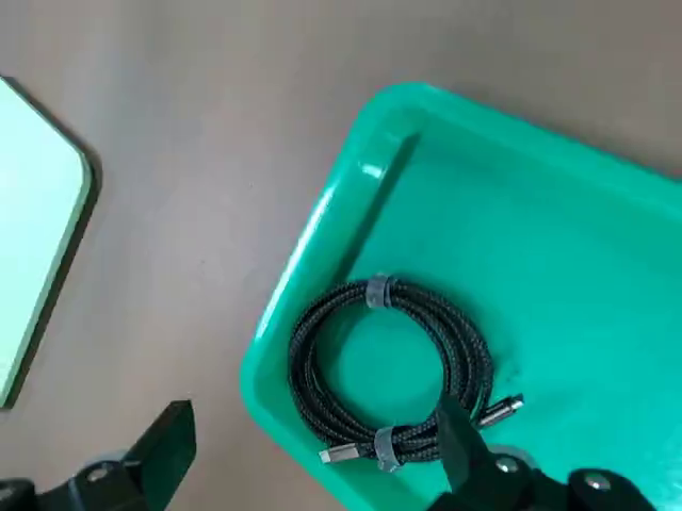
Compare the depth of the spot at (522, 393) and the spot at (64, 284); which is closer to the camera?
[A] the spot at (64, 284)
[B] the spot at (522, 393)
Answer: B
